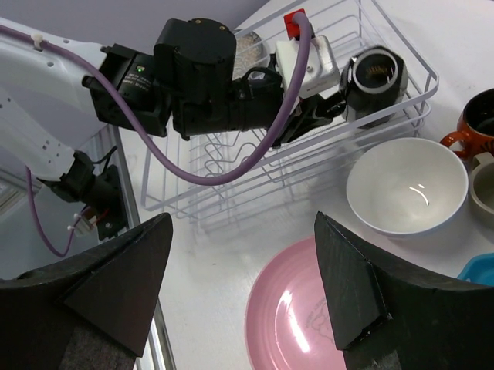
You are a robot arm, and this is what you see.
Which side of the image, right or left, is farther from the white bowl at (407, 185)? Answer: left
A hand reaching in from which edge of the photo is less likely to knock the black mug at (374, 75), left or right? Answer: left
To come at the black mug at (374, 75) from its side facing away from the gripper, should you approach it from its left or right, in the camera's view? Answer: right
